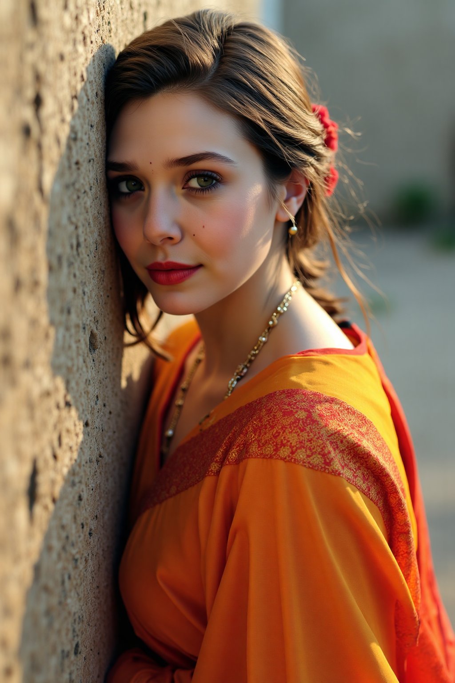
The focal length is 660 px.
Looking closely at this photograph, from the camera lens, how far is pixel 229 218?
1.22 m

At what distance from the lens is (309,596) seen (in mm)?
1011

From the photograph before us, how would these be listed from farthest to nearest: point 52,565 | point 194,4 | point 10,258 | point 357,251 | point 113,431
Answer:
point 194,4
point 357,251
point 113,431
point 52,565
point 10,258

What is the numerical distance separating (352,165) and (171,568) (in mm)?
9669

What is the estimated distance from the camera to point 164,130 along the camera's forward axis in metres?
1.17

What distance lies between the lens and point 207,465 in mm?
1203

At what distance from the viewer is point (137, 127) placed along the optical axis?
117 centimetres

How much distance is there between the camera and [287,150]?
1.31 metres

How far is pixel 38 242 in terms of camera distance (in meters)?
0.72

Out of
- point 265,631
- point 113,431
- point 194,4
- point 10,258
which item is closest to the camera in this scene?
point 10,258

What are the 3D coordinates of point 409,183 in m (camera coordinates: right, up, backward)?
(2.80, 2.42, -10.16)

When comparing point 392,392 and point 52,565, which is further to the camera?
point 392,392

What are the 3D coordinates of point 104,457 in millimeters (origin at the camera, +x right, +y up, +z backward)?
(-219, -207, -1179)

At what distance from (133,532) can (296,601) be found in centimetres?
42

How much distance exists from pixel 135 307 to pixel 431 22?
10.1 meters

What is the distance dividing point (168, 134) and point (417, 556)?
101cm

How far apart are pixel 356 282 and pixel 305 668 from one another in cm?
610

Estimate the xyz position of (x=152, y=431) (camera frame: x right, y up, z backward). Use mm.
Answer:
(-177, -212, -1552)

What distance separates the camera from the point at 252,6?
427cm

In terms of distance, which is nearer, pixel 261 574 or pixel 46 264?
pixel 46 264

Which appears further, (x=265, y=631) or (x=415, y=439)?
(x=415, y=439)

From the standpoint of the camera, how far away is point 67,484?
35.3 inches

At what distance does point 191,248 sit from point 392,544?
644 mm
